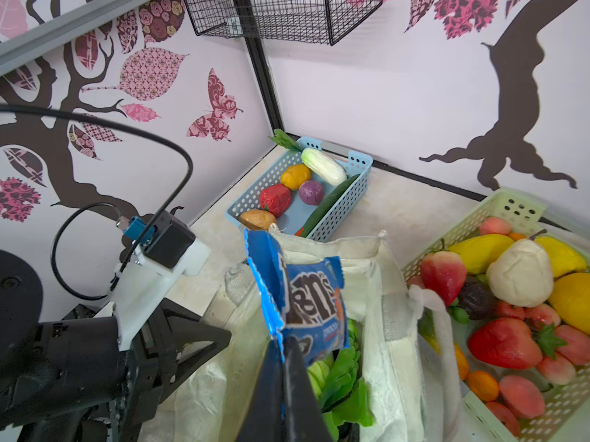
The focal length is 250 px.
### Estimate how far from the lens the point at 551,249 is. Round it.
0.38 meters

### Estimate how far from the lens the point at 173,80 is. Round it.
0.56 meters

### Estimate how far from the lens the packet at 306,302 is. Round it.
0.11 meters

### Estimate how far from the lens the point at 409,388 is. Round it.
0.20 meters

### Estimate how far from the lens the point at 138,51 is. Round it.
0.49 meters

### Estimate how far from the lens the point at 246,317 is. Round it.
0.29 meters

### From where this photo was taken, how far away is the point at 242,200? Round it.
0.57 meters

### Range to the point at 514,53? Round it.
0.39 meters

